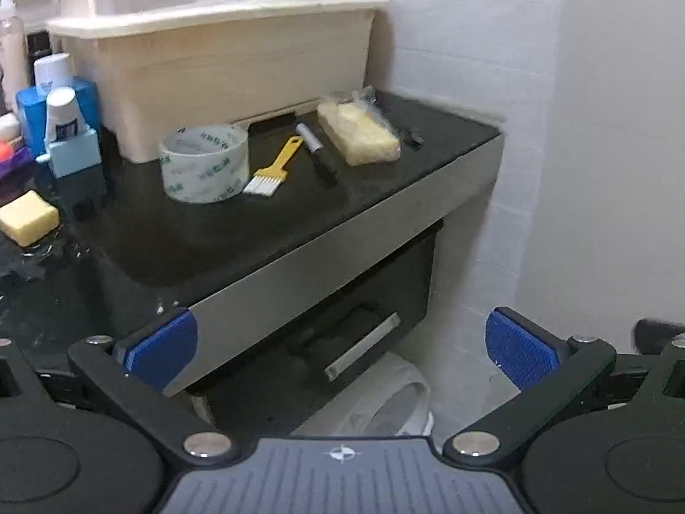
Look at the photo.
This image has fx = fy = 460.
Q1. If the tape roll drifted to the left in the image, would it gain clearance from the soap bar?
A1. No

Q2. If a pointer landed on the soap bar when it was meant for the tape roll, which direction would correct it, right or left?
A2. Right

Q3. If the two were slid sideways, each keeping its distance from the camera, until they overlapped in the picture, which of the silver bar handle or the tape roll would be partly hidden?
A3. The silver bar handle

Q4. Does the beige dish tub seen at (221, 66) appear somewhere other than right of the photo's centre?
A4. Yes

Q5. If you set aside whichever of the silver bar handle and the tape roll is farther from the camera, is the silver bar handle what remains?
A5. No

